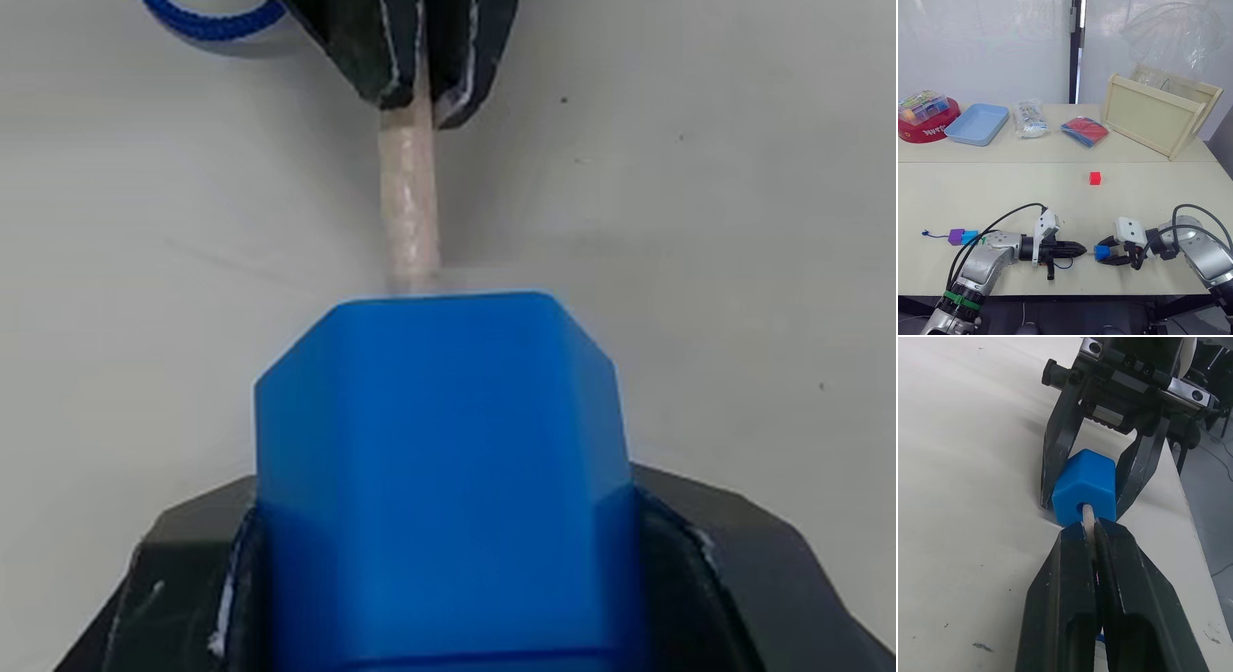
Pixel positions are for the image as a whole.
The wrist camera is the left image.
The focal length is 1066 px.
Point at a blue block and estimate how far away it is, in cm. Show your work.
Pixel: (441, 505)
Edge pixels: (267, 523), (633, 493)
Size in pixels = √((633 - 267)² + (523 - 493)²) = 367 px
Real size ≈ 2.9 cm
Depth = focal length × real size / size in pixels = 1066 × 2.9 / 367 = 8.4 cm
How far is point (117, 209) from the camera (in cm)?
11.6
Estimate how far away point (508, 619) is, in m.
0.075
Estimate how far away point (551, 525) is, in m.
0.078
